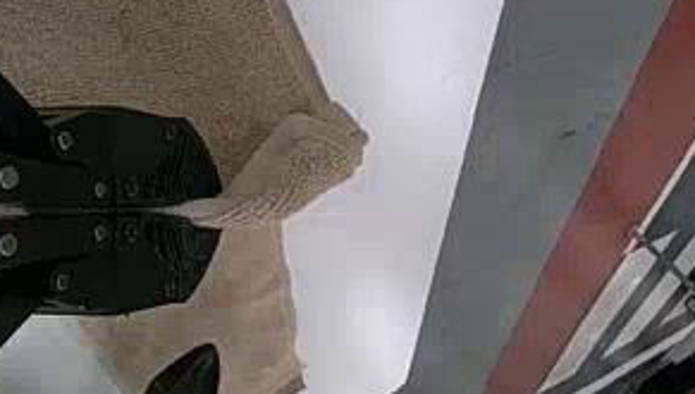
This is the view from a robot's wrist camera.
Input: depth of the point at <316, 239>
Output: Depth: 51.2 centimetres.
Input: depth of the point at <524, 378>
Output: Depth: 437.9 centimetres.
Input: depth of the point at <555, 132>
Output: Depth: 205.0 centimetres.
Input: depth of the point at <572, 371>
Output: Depth: 498.3 centimetres.
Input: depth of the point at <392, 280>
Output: Depth: 62.4 centimetres.
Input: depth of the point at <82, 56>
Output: Depth: 31.1 centimetres.
